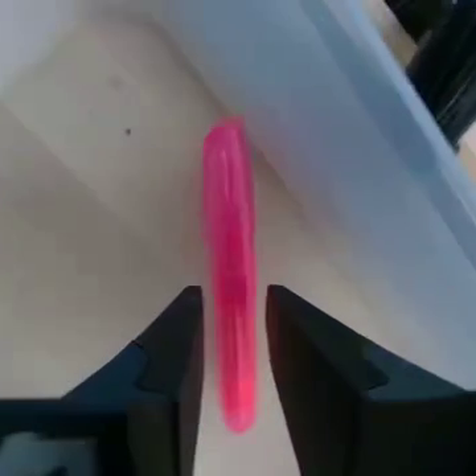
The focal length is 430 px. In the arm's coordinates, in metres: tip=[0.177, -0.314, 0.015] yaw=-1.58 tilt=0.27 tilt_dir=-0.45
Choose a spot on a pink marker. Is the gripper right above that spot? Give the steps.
Pink marker: at (230, 265)
Spot straight below the gripper: (232, 293)
Gap right in the picture ≈ -0.001 m
Gap up in the picture ≈ 0.009 m
Picture right, in the arm's axes = (cos(yaw), sin(yaw)) = (cos(-1.58), sin(-1.58)) = (-0.009, -1.000)
Picture up, in the arm's axes = (-sin(yaw), cos(yaw)) = (1.000, -0.009)
Move = gap right * picture right + gap up * picture up = -0.001 * (-0.009, -1.000) + 0.009 * (1.000, -0.009) = (0.009, 0.001) m
Target = tip + move = (0.177, -0.314) + (0.009, 0.001) = (0.186, -0.313) m
Length of the move = sqrt(0.009^2 + 0.001^2) = 0.009 m
Lined up (within 0.02 m)? 0.009 < 0.02, so yes
